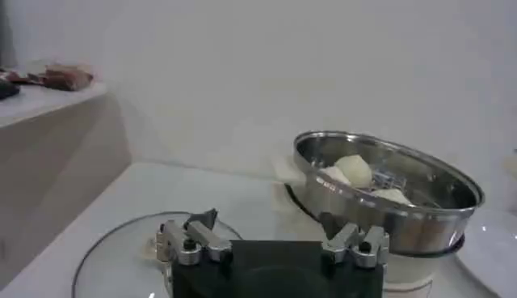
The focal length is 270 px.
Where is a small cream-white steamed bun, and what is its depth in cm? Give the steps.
Location: (354, 168)
Endpoints: (344, 157), (368, 185)
Size in the image = √((368 − 344)² + (185 − 157)²) = 37 px
Real size ≈ 6.8 cm
Distance from the camera = focal length × real size ÷ size in the image = 270 × 6.8 ÷ 37 = 49.6 cm
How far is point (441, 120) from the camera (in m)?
0.697
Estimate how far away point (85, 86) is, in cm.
63.9
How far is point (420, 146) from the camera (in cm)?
72.8
